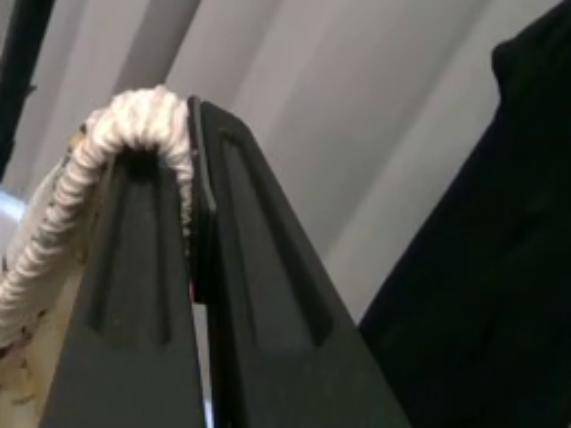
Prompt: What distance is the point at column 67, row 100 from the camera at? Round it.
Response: It's 137 centimeters away.

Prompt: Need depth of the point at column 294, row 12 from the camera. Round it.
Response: It's 114 centimeters away.

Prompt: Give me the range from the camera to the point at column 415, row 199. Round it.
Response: The camera is 117 centimeters from the point at column 415, row 199.

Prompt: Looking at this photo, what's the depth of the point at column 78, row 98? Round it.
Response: Depth: 136 centimeters.

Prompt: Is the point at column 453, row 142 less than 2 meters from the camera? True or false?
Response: true

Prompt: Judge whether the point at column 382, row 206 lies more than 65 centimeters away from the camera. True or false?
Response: true

